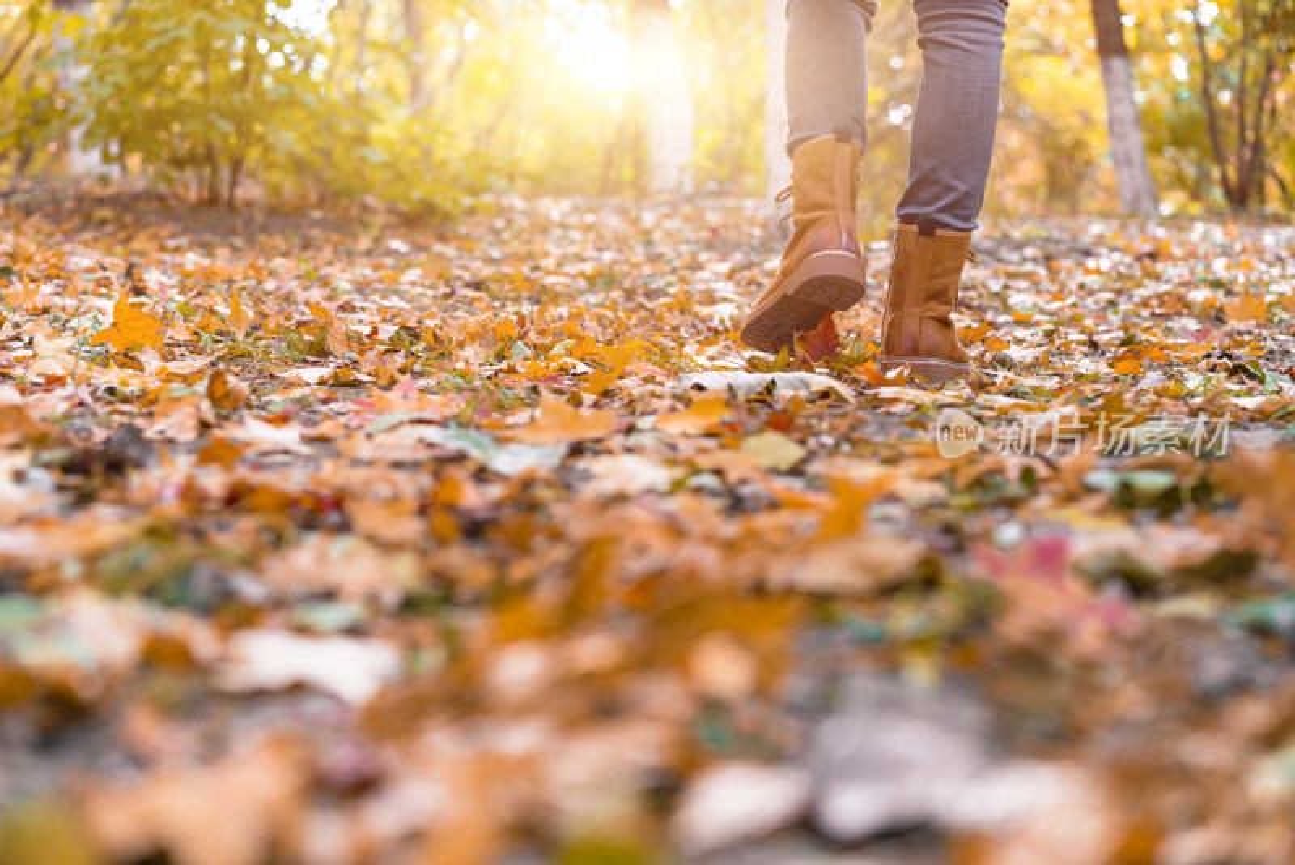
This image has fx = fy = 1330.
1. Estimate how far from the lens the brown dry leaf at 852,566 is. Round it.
3 feet.
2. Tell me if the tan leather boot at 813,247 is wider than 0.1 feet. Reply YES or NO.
YES.
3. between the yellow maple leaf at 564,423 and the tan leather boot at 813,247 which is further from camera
The tan leather boot.
